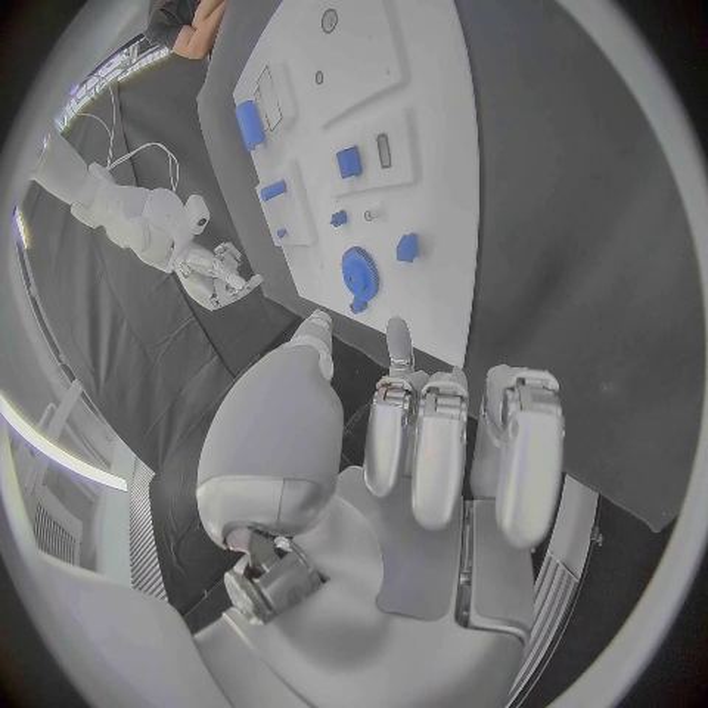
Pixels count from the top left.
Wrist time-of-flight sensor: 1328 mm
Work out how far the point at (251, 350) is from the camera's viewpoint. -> About 53.6 inches
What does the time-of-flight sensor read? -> The time-of-flight sensor reads 1328 mm.
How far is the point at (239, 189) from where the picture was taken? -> About 16.3 inches
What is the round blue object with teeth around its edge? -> It is a blue gear.
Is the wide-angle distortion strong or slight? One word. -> Strong
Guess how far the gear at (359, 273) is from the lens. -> About 9.5 inches
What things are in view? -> Robot hand, another robot arm, white board, blue parts, black cloth, part of a person
